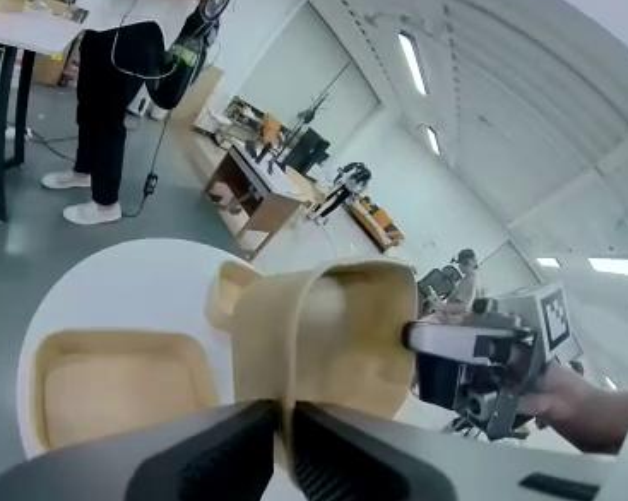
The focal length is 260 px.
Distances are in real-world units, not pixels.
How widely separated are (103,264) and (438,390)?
0.418 metres

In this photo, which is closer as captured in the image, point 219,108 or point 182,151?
point 182,151

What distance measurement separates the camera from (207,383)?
23.3 centimetres

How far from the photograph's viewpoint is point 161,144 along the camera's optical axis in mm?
2002

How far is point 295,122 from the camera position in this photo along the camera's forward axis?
4.725 m

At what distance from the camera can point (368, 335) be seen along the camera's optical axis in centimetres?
19.9

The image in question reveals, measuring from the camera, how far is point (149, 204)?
1.373m

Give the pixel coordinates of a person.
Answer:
(144, 9)

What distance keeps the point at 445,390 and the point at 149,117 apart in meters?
3.113

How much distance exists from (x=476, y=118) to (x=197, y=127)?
3.975 metres

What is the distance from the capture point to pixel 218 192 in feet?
7.392

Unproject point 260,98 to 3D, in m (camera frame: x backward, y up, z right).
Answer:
(-3.894, 2.491, -0.798)

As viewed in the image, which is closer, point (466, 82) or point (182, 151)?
point (182, 151)

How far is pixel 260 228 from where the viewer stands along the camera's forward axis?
183.9cm

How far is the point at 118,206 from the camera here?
3.624 feet

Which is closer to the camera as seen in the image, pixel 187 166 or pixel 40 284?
pixel 40 284

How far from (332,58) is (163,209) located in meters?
4.332

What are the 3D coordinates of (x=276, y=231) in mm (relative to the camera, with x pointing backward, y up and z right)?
(-2008, 150, -291)

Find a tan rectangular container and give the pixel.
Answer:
(336, 339)
